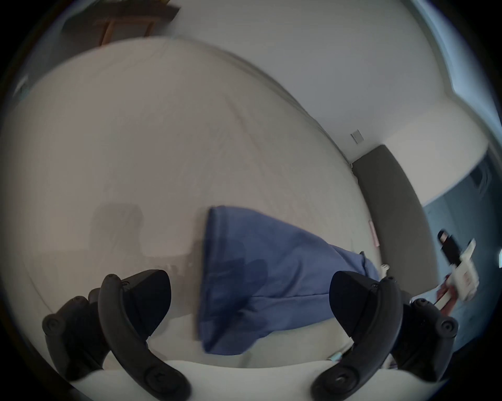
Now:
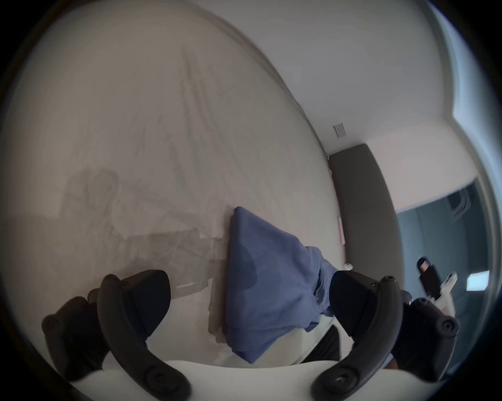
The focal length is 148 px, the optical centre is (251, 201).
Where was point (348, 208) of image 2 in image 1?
[377, 211]
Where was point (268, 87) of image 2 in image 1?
[291, 116]
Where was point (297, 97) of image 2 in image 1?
[312, 114]
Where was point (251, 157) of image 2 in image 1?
[301, 186]
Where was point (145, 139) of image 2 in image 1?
[246, 187]
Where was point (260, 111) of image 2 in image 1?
[294, 144]
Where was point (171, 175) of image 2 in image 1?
[267, 209]
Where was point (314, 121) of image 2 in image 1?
[332, 133]
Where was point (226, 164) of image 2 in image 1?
[290, 196]
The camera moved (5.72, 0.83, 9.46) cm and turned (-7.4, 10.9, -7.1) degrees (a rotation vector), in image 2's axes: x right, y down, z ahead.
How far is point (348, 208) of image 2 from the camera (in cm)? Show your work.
Same point in image 1: (377, 211)
Lens distortion: too large to triangulate
Estimated depth ≈ 112.3 cm
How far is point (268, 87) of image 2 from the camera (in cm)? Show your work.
Same point in image 1: (291, 116)
Lens distortion: too large to triangulate
Estimated depth ≈ 48.7 cm
